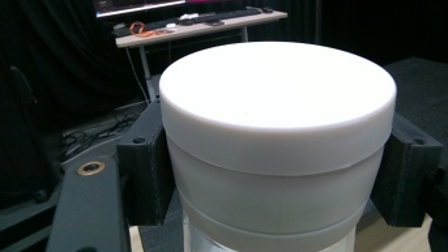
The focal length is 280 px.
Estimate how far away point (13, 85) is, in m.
1.21
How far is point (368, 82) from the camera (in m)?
0.07
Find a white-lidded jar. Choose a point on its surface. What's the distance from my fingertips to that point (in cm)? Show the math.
Where the fingertips would meet: at (263, 118), depth: about 11.4 cm
White-lidded jar: at (276, 139), depth: about 5.6 cm
Forward = object depth - fingertip depth = 5.6 - 11.4 = -5.8 cm
Right of the fingertips: about -0.2 cm
Down from the fingertips: about 0.0 cm
Distance = sqrt(forward^2 + right^2 + down^2) = sqrt((-5.8)^2 + (-0.2)^2 + 0.0^2) = 5.8 cm
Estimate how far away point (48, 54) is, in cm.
179.2
